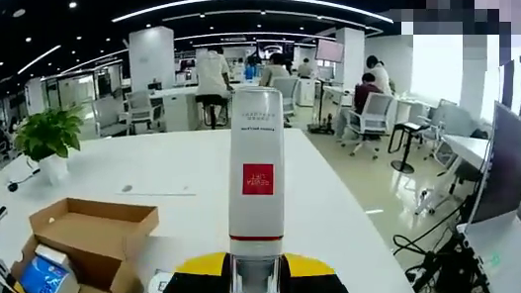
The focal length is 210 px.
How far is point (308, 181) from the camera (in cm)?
63.4
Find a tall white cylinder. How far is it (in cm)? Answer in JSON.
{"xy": [257, 187], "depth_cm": 10.3}
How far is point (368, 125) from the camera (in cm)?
241.9
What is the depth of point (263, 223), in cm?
10.1
